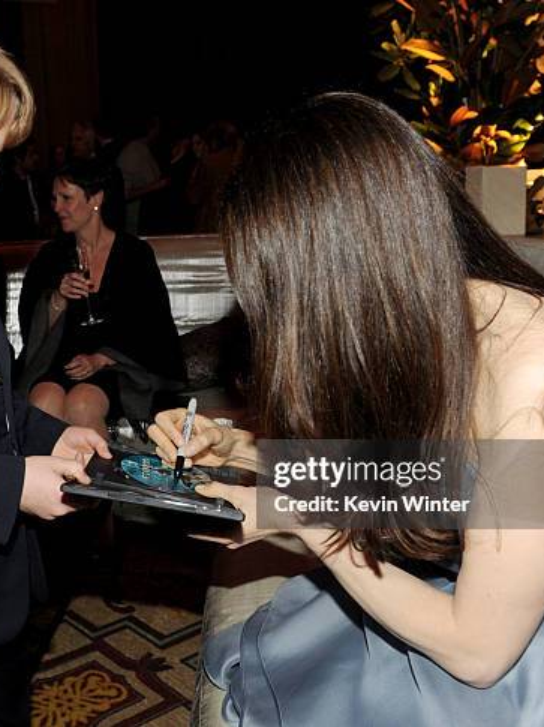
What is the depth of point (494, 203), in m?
2.52
